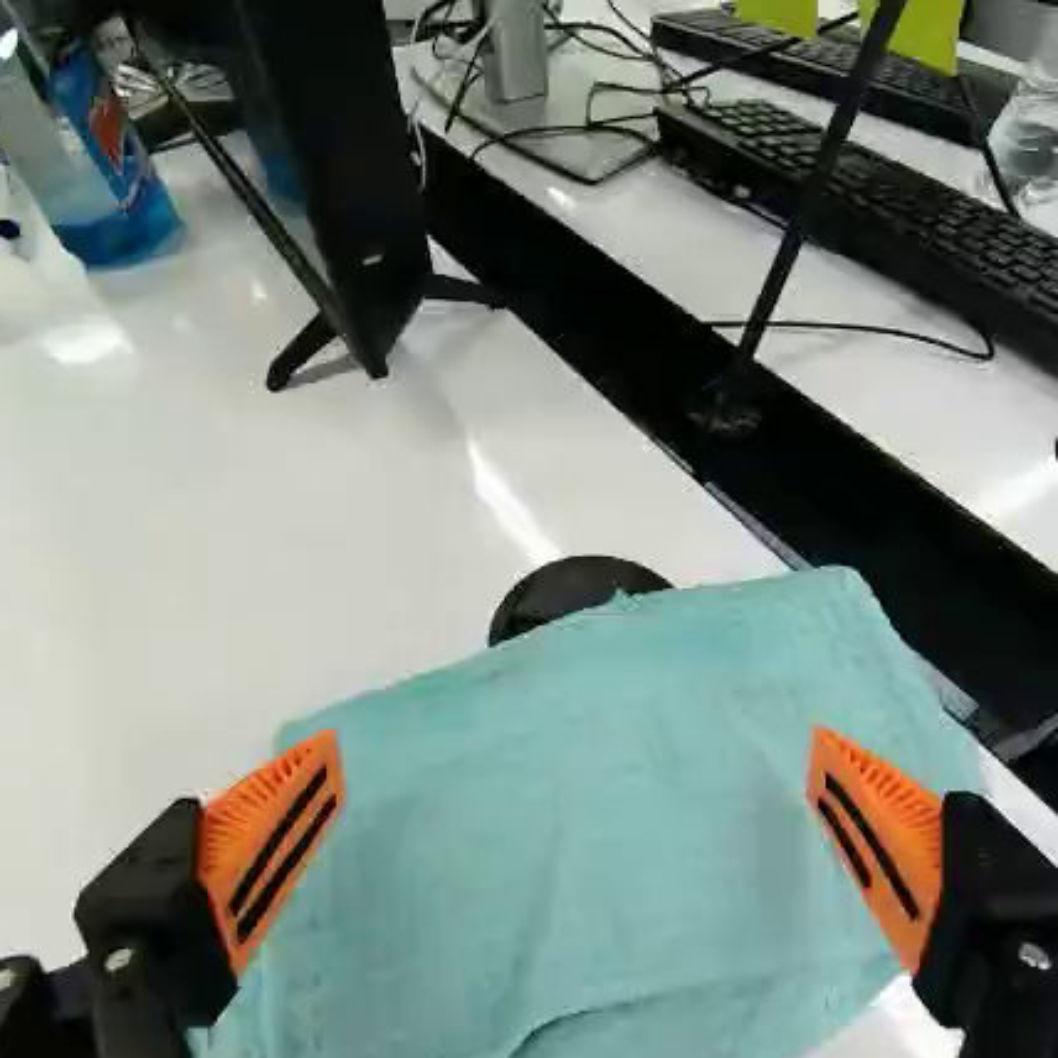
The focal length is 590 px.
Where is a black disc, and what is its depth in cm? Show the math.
Pixel: (579, 587)
Opposite edges: (493, 613), (641, 564)
Size in the image = √((641 − 493)² + (613 − 564)²) = 156 px
True size ≈ 7.0 cm
Distance from the camera = focal length × true size ÷ size in the image = 590 × 7.0 ÷ 156 = 26.5 cm
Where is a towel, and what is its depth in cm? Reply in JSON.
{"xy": [569, 839], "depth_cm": 18.2}
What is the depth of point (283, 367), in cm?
33.2
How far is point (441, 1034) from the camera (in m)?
0.156
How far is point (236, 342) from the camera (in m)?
0.363
